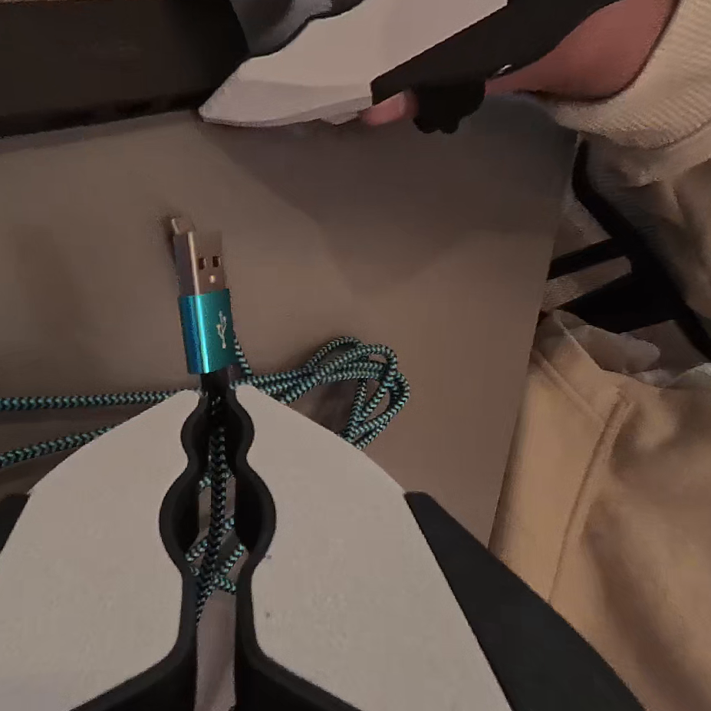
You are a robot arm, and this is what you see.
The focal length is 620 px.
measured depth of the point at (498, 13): 198 millimetres
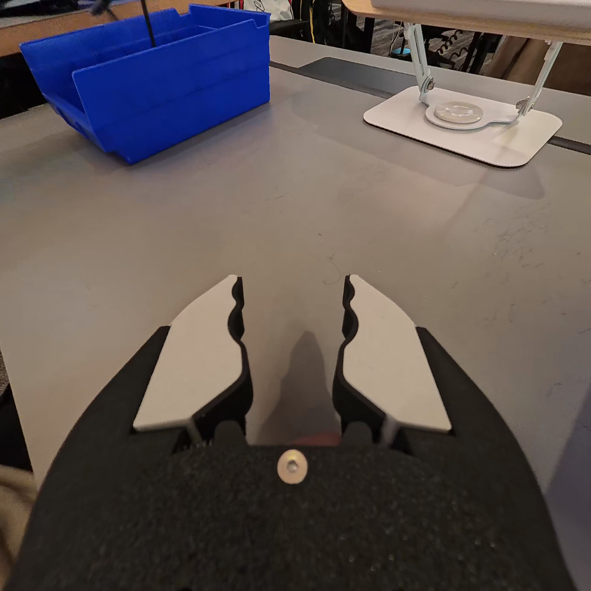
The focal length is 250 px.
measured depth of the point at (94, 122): 285 millimetres
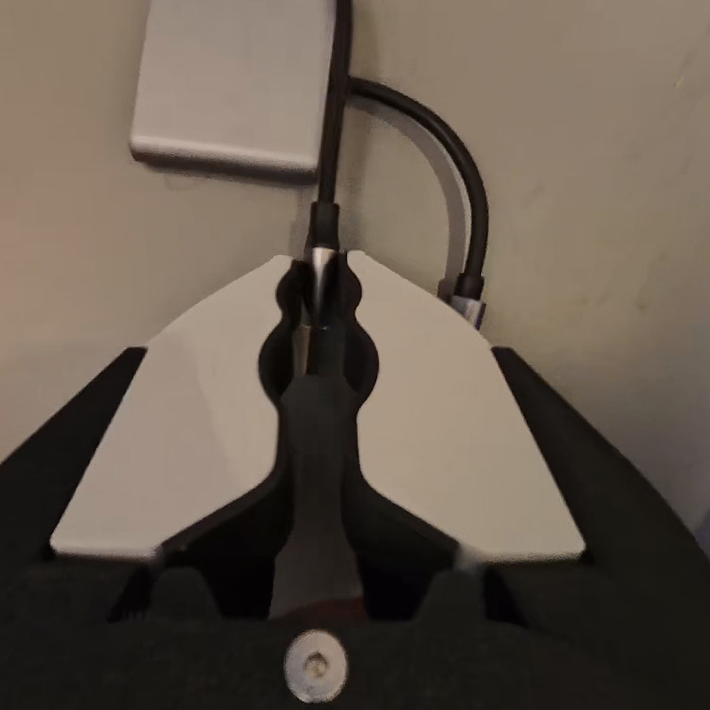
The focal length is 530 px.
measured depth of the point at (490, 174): 153 millimetres
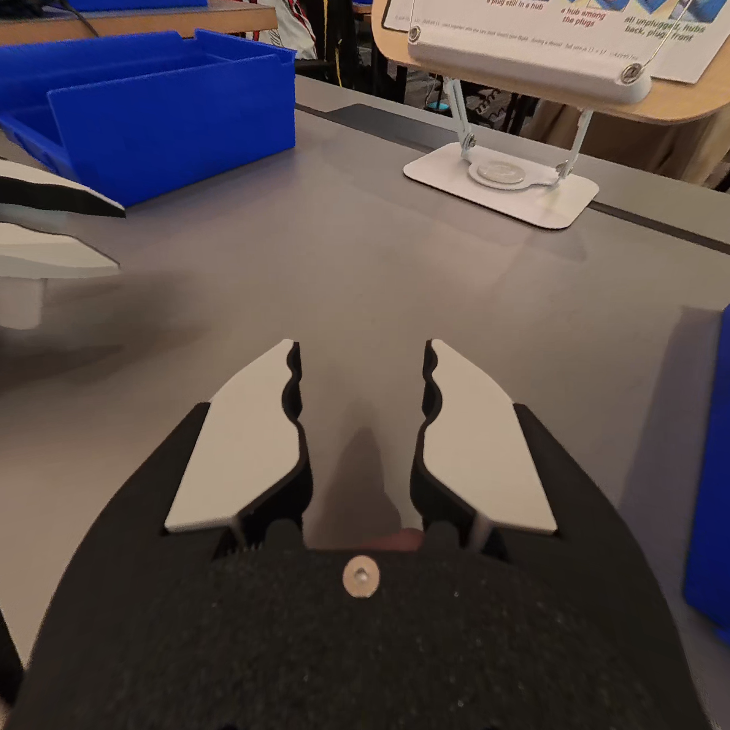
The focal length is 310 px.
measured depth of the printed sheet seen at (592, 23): 240 millimetres
